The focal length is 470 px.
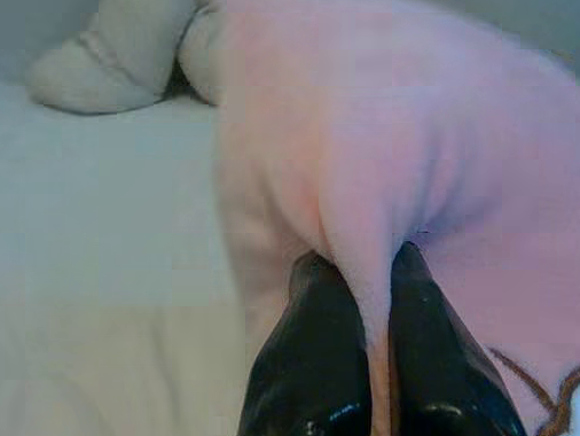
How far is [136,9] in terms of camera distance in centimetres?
87.9

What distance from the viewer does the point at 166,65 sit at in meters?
0.944

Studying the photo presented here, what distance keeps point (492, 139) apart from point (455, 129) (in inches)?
0.64

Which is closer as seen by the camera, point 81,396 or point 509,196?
point 509,196

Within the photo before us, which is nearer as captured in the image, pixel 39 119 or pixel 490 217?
pixel 490 217

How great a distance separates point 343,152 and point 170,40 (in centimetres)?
92.4

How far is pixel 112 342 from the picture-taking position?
42.5 centimetres

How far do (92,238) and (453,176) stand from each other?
1.738 feet

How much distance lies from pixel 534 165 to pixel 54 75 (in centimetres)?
94.0

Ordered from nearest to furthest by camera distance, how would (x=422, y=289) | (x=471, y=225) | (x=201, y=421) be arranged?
(x=422, y=289), (x=471, y=225), (x=201, y=421)

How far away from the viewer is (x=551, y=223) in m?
0.120

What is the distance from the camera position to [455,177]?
0.102 metres

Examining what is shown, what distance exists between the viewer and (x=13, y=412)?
14.30 inches

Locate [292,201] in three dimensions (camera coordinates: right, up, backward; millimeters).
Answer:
(1, 3, -87)

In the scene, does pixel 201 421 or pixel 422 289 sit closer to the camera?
pixel 422 289

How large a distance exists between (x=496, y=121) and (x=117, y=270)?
0.468 metres

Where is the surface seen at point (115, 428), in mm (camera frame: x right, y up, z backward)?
(-128, -155, -354)

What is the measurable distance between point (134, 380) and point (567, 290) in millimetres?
357

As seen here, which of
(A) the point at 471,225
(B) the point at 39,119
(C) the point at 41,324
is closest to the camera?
(A) the point at 471,225

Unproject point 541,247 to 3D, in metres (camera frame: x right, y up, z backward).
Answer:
(0.066, -0.008, -0.118)

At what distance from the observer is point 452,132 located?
0.101m

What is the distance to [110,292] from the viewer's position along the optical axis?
481 millimetres

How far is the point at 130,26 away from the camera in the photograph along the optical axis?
0.887m
